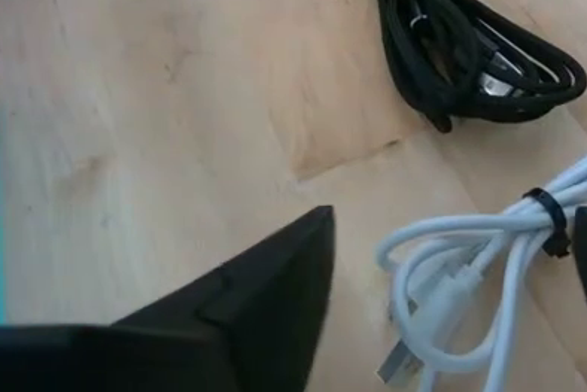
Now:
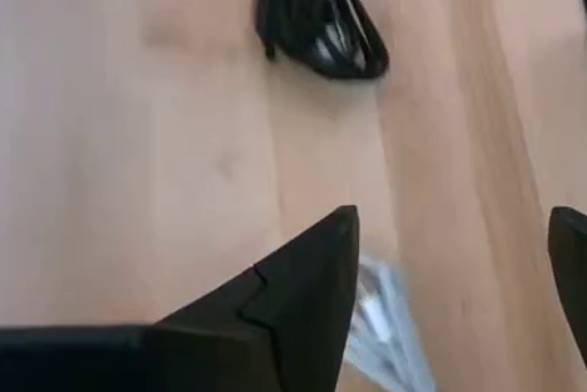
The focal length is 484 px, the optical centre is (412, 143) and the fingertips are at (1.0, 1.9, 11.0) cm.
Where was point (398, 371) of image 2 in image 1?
out of view
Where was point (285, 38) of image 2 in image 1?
[444, 97]
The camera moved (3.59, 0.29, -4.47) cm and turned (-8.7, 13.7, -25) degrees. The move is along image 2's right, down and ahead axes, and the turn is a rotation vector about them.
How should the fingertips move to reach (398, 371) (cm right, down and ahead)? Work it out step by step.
In image 1: out of view, so can't triangulate
Depth by eye ~ 17.7 cm
Right of the camera = (x - centre x) * depth / focal length = (398 - 412) * 17.7 / 484 = -0.5 cm
Down from the camera = (y - centre y) * depth / focal length = (371 - 143) * 17.7 / 484 = 8.3 cm
Offset = (right, down, depth) - fingertips = (-0.5, 8.3, 17.7) - (1.0, 1.9, 11.0) = (-1.5, 6.4, 6.7) cm
If I closed now, would that point be between the fingertips? no
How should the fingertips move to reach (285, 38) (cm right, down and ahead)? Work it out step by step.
In image 1: (444, 97)
Lens distortion: small
With the camera's turn undone = (444, 97) rotated by (8.7, -13.7, 25) degrees = (364, 16)
Parallax in x = 364 - 285 = 79 px
Pixels from centre = 364 - 412 = -48 px
Depth = (focal length * move right - pixels from centre * move ahead) / parallax = (484 * 3.59 - (-48) * (-4.47)) / 79 = (1737.56 - 214.56) / 79 = 1523 / 79 = 19.3 cm
Right of the camera = (x - centre x) * depth / focal length = (285 - 412) * 19.3 / 484 = -5.1 cm
Down from the camera = (y - centre y) * depth / focal length = (38 - 143) * 19.3 / 484 = -4.2 cm
Offset = (right, down, depth) - fingertips = (-5.1, -4.2, 19.3) - (1.0, 1.9, 11.0) = (-6.1, -6.1, 8.3) cm
If I closed now, would that point be between the fingertips? no
